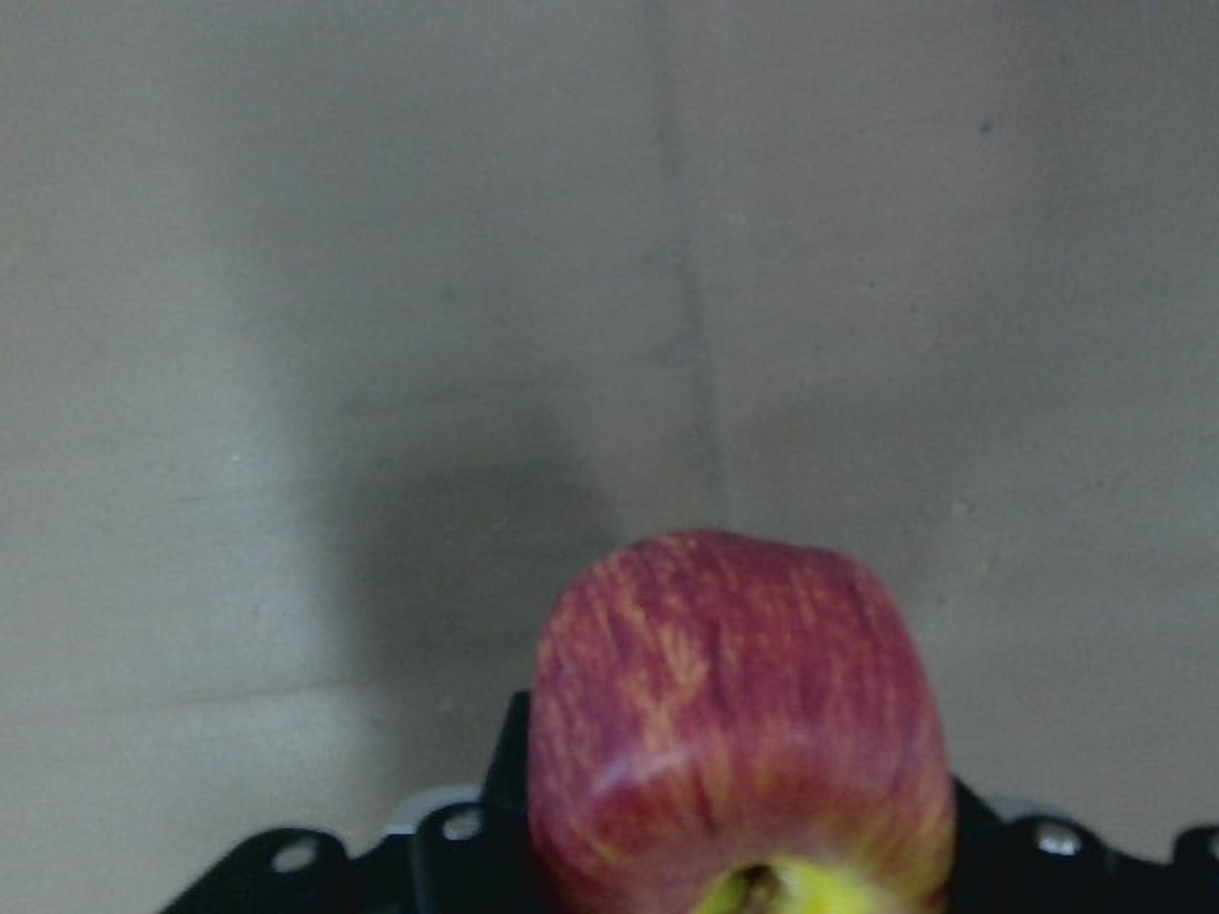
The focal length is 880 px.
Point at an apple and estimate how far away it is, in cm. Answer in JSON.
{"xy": [738, 737], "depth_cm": 9.8}
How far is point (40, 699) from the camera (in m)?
0.198
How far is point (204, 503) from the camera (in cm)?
18.6
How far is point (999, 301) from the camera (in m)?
0.167
